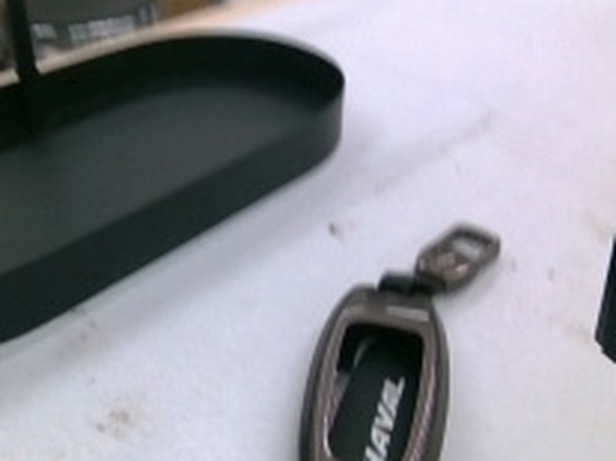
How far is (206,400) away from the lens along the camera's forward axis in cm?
20.8

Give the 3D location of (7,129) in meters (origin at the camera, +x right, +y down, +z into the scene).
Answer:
(-0.170, -0.057, 0.344)

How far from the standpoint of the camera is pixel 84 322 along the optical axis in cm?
23.4

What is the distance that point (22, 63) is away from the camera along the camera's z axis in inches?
12.80

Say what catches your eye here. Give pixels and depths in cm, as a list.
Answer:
- dark car key fob (373, 408): 20.3 cm
- black oval tray (72, 182): 31.6 cm

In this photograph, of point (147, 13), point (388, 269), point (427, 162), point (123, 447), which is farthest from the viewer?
point (147, 13)

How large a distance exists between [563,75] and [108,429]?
1.331ft

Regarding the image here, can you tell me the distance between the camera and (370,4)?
639mm

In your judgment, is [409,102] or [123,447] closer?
[123,447]

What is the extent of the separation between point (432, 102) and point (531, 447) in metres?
0.27

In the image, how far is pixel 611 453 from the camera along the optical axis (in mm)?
204

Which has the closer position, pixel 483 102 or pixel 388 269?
pixel 388 269

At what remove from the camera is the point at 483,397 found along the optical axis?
0.22 meters

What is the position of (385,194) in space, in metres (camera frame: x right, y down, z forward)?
(0.036, -0.018, 0.321)

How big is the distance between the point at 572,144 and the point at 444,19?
10.29 inches

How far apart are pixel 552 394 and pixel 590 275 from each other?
0.07 metres

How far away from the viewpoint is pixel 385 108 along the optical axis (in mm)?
414

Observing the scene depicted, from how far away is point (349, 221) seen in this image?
299 millimetres
